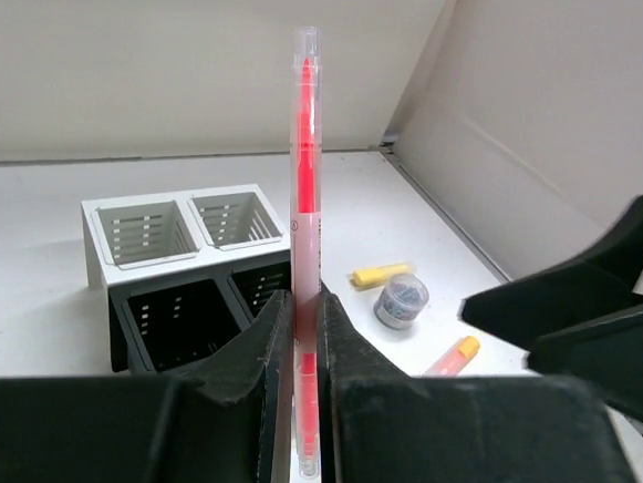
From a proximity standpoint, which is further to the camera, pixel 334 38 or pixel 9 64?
pixel 334 38

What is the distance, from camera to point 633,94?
2.024 feet

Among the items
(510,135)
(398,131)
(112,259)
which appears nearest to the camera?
(112,259)

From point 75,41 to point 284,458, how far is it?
62.9cm

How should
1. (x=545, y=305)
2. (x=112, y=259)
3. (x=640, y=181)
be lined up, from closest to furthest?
(x=545, y=305) < (x=112, y=259) < (x=640, y=181)

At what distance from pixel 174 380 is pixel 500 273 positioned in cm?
81.2

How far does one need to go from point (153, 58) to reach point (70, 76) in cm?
11.0

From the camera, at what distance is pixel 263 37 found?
2.183 feet

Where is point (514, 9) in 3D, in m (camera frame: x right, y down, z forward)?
(0.328, -0.395, 0.737)

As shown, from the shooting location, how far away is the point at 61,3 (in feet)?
1.701

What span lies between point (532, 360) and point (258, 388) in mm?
112

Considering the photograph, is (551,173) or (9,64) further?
(551,173)

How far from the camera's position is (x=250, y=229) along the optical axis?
52.2 centimetres

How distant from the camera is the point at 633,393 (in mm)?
134

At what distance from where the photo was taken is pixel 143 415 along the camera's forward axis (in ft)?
0.106

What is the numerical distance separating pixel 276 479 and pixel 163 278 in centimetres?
33.1

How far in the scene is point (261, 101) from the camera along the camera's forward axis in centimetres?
74.6

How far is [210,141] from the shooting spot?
75.7 centimetres

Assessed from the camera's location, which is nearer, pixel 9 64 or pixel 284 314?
pixel 284 314

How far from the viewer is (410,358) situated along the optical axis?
0.562 m

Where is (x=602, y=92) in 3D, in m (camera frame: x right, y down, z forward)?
(0.425, -0.225, 0.649)

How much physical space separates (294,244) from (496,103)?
30.86 inches

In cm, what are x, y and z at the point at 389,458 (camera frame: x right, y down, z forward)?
(0.5, 1.5, 3.0)
